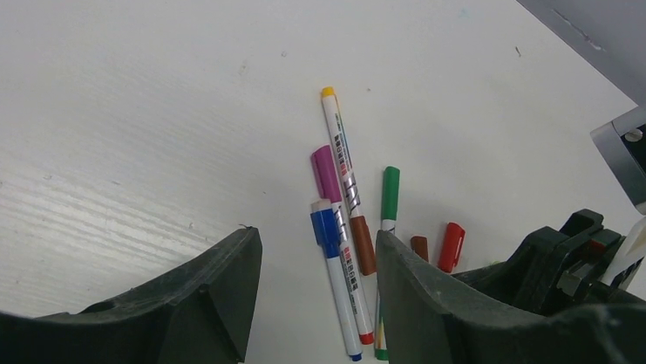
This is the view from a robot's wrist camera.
Question: From the tips of the fingers, how far is it to the brown cap located at (360, 230)?
A: 6 cm
B: 13 cm
Answer: B

Question: How far does the hand have to reach forward to get level with the magenta cap located at (322, 158)?
A: 41 cm
B: 11 cm
C: 6 cm
D: 21 cm
Answer: B

